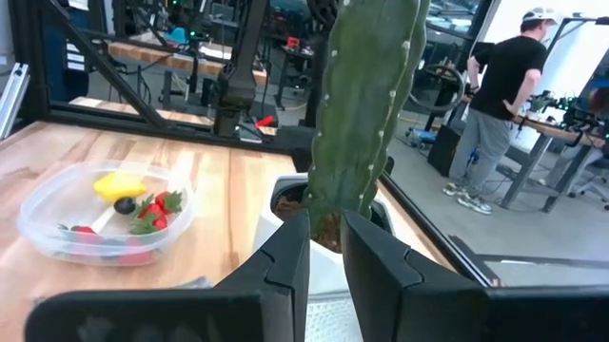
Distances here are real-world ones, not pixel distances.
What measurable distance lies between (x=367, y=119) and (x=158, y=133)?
56.8 centimetres

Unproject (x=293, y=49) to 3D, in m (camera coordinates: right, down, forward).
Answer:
(-0.139, -1.665, 4.333)

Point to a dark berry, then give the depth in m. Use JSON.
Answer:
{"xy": [125, 205], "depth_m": 0.401}

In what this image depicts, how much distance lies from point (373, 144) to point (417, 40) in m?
0.071

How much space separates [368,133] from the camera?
0.213 metres

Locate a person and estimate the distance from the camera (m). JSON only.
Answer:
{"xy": [500, 104], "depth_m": 2.548}

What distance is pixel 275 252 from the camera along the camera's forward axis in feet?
0.236

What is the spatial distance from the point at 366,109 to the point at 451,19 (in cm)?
538.6

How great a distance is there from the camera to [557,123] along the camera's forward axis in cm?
292.2

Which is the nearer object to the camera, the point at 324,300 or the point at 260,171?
the point at 324,300

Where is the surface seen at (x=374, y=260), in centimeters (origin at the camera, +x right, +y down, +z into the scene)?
(1.7, 2.2, 7.5)

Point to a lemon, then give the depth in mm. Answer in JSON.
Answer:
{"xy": [120, 183], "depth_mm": 419}

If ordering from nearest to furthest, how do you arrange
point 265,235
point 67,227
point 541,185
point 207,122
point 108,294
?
point 108,294 < point 265,235 < point 67,227 < point 207,122 < point 541,185

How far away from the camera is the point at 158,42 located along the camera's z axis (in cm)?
171.0

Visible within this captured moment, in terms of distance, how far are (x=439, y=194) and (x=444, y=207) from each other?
257 millimetres

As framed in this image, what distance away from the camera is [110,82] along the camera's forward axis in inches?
23.93

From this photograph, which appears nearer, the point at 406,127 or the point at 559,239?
the point at 559,239

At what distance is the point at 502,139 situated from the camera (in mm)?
2677

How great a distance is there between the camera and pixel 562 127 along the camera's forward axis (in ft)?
9.228

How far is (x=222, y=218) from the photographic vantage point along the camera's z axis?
45.9cm
